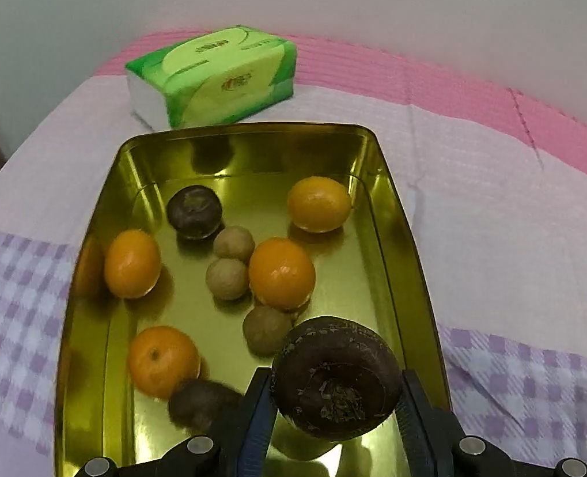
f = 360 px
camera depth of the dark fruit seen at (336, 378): 9.5cm.
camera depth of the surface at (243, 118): 31.7cm.
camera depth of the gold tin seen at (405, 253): 18.4cm.
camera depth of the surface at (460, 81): 40.1cm.
